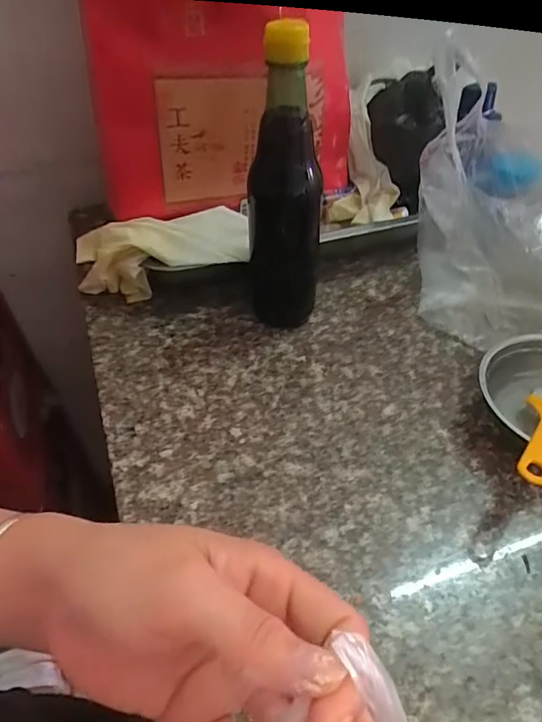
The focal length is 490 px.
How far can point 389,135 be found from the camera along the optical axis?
534 mm

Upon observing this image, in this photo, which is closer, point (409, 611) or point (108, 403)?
point (409, 611)

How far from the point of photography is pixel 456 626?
286 millimetres

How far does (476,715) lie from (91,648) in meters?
0.205

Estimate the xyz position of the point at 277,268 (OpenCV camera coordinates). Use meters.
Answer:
(0.006, -0.091, 0.487)

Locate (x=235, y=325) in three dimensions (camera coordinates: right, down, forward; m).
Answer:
(-0.034, -0.034, 0.477)

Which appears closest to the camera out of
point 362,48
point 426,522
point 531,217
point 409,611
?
point 409,611

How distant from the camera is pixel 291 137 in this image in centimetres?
35.9

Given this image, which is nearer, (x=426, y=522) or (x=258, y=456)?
(x=426, y=522)

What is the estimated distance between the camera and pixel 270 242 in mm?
449

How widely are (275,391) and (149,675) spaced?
0.256 metres

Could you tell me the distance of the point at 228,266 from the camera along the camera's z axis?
18.71 inches

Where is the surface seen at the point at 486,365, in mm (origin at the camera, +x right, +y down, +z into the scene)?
(168, 3, 385)

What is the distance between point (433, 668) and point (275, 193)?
34.1 cm

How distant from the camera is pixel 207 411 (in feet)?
1.317

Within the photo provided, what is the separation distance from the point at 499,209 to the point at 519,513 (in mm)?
215

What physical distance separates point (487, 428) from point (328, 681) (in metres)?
0.286

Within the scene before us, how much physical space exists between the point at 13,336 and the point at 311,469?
523mm

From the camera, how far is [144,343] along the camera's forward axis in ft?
1.504

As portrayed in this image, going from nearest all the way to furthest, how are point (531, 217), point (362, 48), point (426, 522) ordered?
point (426, 522)
point (531, 217)
point (362, 48)

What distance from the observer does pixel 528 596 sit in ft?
0.976

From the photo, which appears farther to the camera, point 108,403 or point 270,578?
point 108,403

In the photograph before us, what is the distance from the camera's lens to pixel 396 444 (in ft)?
1.234
